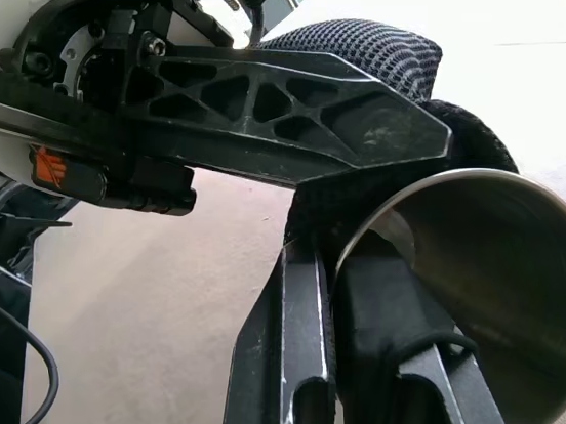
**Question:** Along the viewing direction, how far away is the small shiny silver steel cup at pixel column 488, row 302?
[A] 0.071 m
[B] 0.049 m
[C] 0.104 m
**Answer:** C

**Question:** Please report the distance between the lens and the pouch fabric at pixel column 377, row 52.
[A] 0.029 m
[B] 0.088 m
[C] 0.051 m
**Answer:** B

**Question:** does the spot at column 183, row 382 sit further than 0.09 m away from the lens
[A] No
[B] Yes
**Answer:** B

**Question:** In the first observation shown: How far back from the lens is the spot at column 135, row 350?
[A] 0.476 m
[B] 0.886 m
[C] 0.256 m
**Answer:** C

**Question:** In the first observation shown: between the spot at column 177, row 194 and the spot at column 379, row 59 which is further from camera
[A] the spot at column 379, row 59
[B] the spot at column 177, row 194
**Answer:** B

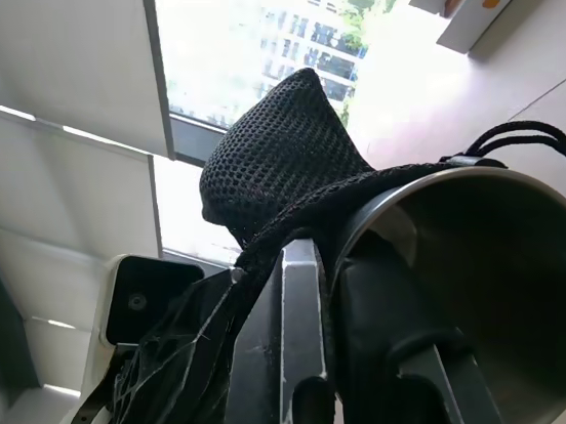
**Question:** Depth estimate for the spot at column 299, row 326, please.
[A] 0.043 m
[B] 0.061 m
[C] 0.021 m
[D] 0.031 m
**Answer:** B

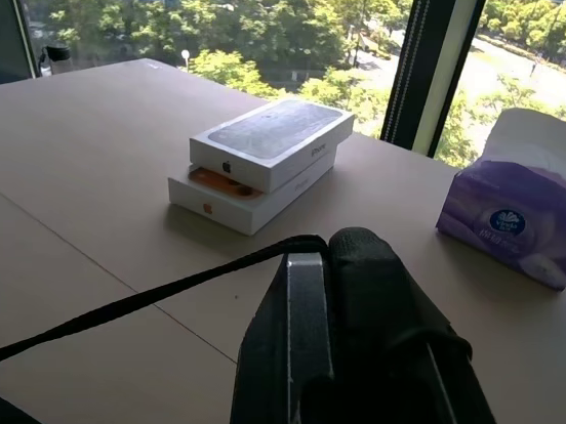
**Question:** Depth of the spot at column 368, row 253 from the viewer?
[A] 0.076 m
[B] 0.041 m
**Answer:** A

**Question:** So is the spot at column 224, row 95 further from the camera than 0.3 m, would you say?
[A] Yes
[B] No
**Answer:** A

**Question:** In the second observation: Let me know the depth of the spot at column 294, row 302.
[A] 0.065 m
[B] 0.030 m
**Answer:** A

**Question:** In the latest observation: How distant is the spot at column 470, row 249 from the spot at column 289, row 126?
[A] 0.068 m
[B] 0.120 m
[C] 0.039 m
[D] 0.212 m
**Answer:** D

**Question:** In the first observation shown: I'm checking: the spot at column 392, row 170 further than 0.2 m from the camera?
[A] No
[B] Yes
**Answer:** A

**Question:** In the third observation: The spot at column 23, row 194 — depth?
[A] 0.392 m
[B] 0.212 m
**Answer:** A

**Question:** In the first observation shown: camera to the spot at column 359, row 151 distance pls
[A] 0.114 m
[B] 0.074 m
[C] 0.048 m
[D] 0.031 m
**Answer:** B

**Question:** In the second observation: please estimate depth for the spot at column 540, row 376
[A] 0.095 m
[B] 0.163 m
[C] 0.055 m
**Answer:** A

